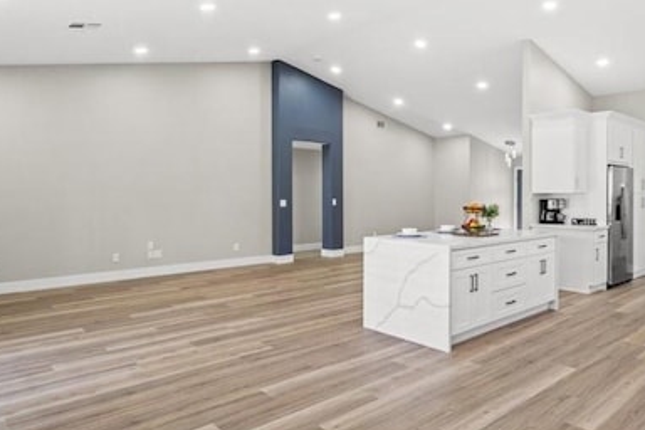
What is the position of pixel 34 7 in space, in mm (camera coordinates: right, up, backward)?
(-2642, 1930, -4775)

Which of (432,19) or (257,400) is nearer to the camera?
(257,400)

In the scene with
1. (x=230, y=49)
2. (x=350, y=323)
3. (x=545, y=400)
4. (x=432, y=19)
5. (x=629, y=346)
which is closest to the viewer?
(x=545, y=400)

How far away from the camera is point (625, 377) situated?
3.23 meters

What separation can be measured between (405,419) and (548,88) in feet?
17.7

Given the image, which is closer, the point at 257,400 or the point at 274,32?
the point at 257,400

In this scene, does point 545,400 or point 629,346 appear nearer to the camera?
point 545,400

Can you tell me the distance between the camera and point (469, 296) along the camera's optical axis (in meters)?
3.99

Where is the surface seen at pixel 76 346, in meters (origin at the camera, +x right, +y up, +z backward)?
(-1.99, -1.07, -4.32)

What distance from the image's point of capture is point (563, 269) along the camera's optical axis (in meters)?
6.17

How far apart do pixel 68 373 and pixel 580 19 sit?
612 centimetres

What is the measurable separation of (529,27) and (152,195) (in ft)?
19.0

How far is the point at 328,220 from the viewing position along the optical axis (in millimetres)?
9898

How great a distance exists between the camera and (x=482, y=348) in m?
3.86

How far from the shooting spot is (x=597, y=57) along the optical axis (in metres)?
6.34

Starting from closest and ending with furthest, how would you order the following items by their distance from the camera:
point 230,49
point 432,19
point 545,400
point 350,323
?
point 545,400 → point 350,323 → point 432,19 → point 230,49

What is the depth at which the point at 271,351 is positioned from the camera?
398 cm

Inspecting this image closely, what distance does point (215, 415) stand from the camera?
2.91 metres

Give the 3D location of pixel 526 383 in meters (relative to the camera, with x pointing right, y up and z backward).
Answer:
(1.32, -1.08, -3.15)

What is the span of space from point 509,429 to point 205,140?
261 inches

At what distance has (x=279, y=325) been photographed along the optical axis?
4777 mm

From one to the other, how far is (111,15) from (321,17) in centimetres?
241

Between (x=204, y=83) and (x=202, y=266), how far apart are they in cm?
292
